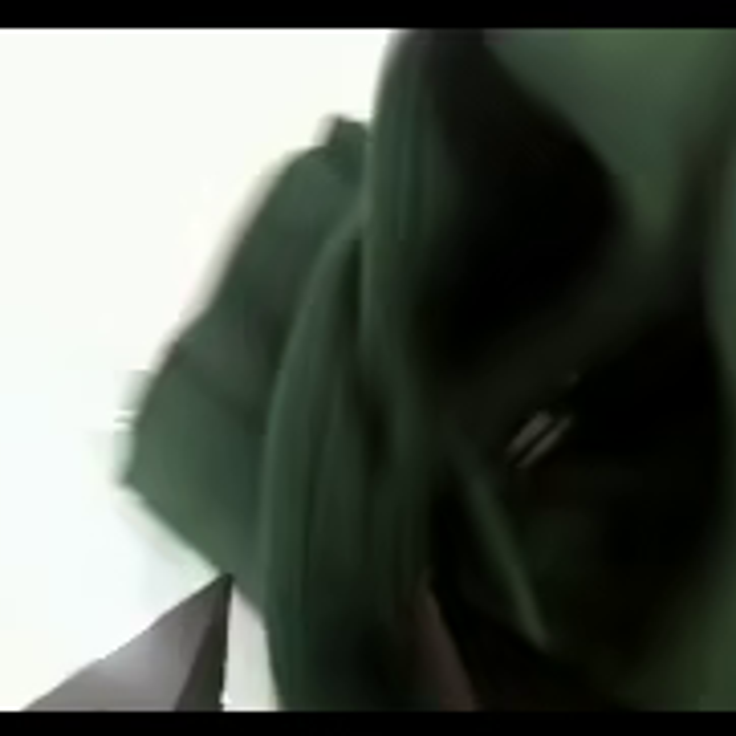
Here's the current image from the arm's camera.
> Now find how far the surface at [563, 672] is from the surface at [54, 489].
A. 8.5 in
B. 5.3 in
A
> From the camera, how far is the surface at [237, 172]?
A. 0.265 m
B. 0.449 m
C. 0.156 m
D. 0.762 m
A
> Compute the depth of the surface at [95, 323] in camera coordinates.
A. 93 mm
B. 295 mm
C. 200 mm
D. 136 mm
B
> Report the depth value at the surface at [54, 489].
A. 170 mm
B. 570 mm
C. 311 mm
C
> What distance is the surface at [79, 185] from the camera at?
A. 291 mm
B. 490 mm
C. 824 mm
A
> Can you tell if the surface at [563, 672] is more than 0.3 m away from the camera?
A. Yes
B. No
B
